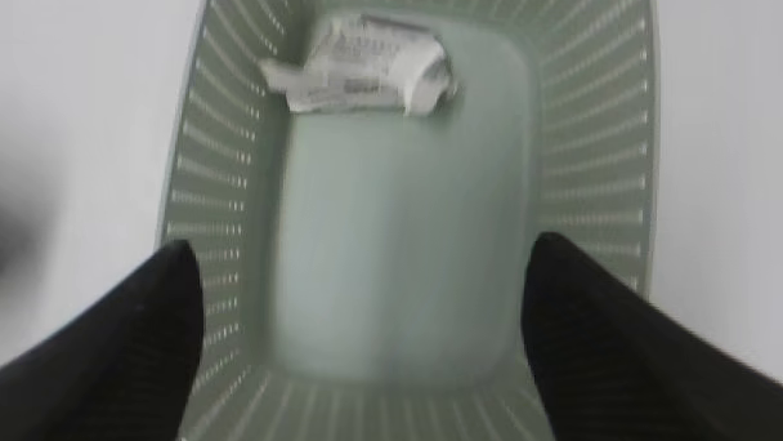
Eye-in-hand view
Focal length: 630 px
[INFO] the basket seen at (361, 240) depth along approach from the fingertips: 5.4 in
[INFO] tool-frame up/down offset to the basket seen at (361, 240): down 3.0 in
